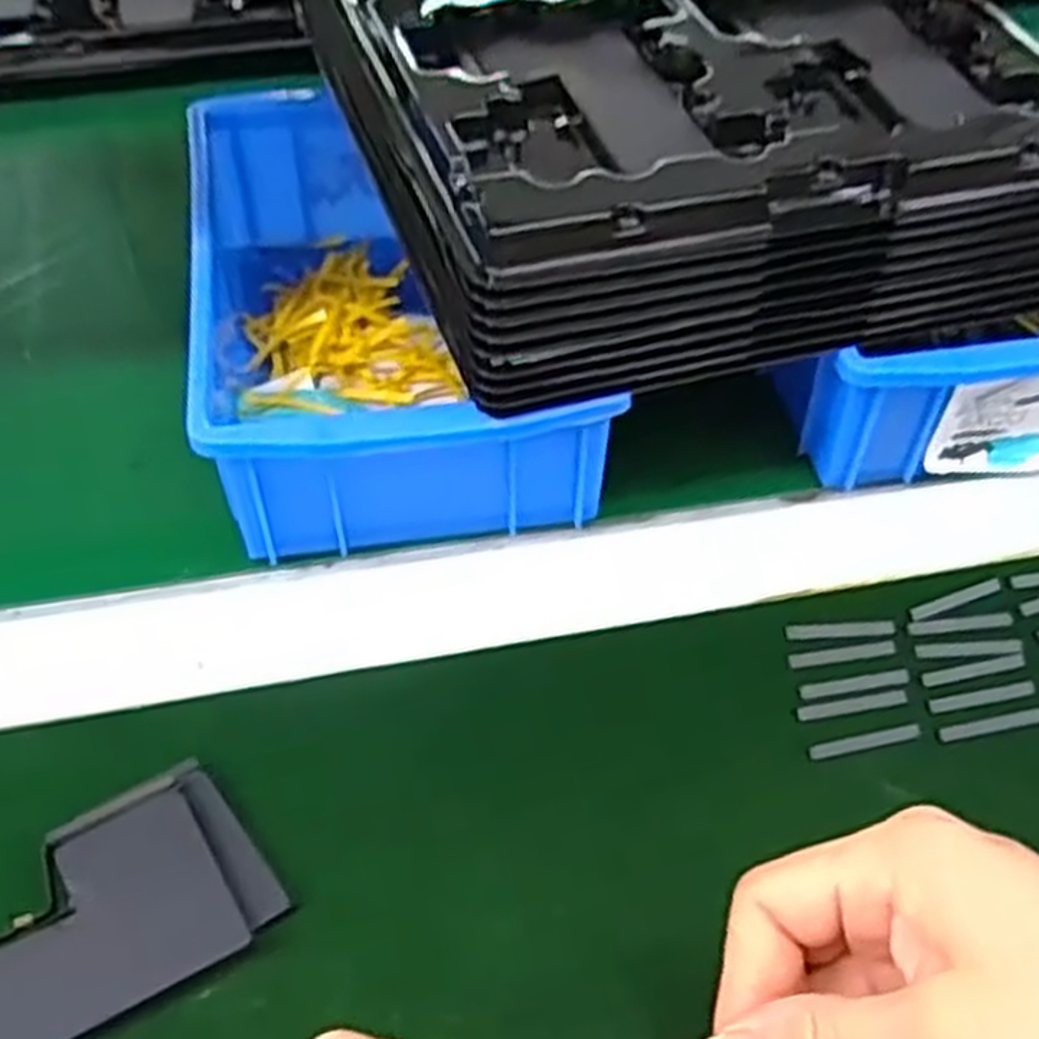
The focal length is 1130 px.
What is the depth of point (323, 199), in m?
0.380
